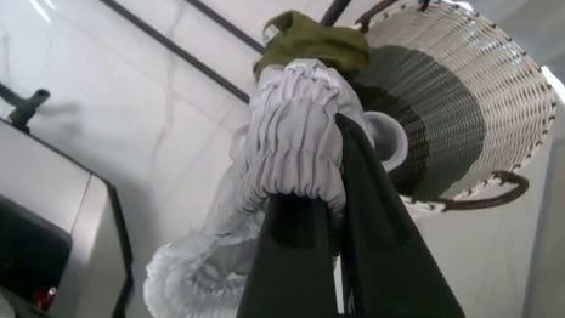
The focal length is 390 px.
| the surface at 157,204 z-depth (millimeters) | 879 |
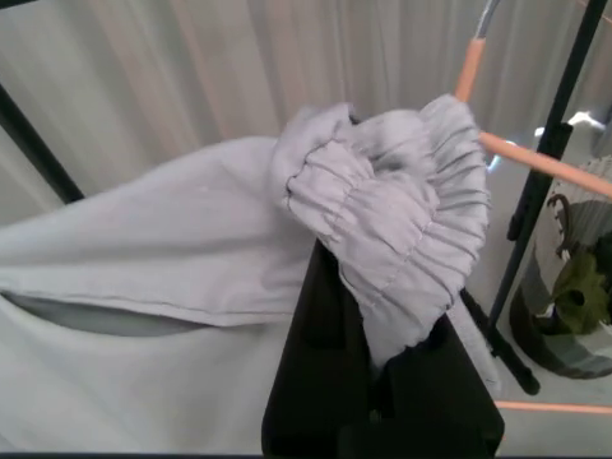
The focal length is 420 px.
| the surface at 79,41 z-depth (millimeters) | 913 |
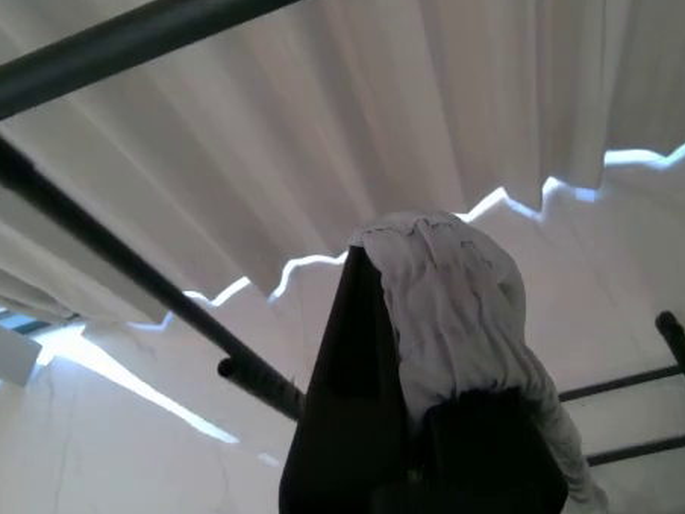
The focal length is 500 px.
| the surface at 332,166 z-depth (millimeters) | 1230 |
